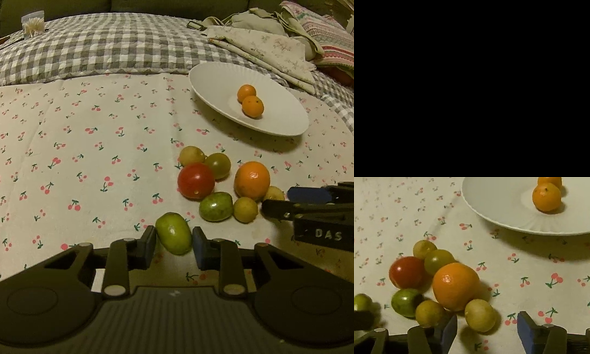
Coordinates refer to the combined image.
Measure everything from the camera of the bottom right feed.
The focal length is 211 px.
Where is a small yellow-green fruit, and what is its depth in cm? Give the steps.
Position in the image: (480, 315)
Edges: (467, 303), (492, 328)
Span in pixels = √((492 - 467)² + (328 - 303)²) = 35 px
Actual span ≈ 2.9 cm
Distance from the camera = focal length × actual span / span in pixels = 211 × 2.9 / 35 = 17.5 cm
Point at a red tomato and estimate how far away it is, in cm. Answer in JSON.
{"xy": [406, 272], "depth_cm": 19.4}
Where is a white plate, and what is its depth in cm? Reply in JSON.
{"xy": [493, 195], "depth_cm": 26.3}
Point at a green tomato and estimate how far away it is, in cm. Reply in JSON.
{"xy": [406, 301], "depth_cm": 17.8}
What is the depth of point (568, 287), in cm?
18.7
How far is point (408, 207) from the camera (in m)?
0.310
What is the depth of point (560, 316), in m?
0.171
